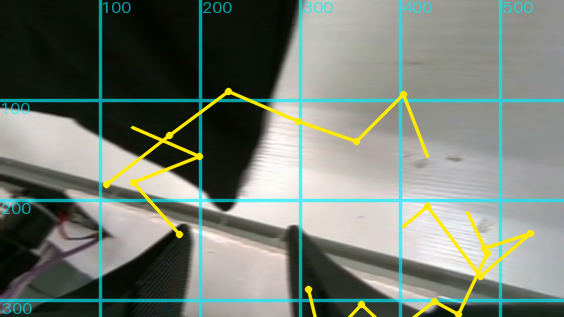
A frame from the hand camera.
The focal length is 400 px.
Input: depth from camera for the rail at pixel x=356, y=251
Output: ~28.6 centimeters
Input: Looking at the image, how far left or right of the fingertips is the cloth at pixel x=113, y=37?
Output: 6.8 centimeters left
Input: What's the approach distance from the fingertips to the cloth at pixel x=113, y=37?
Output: ~10.7 centimeters
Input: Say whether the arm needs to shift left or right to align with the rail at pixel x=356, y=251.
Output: right
